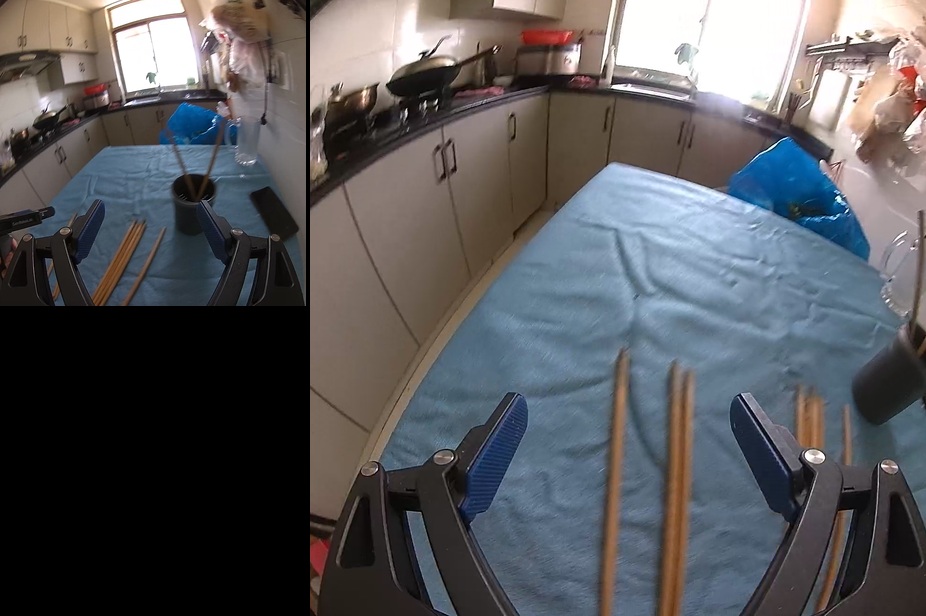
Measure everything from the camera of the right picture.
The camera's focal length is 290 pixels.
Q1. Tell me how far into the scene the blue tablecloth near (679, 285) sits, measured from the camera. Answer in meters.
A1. 0.312

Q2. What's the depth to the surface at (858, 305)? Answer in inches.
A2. 13.8

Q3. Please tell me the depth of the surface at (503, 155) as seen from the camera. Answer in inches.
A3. 42.1

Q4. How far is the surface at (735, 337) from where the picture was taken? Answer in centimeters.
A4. 27.2

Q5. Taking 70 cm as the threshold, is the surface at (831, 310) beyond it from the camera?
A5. No.

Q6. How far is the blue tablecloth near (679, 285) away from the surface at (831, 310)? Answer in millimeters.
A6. 232

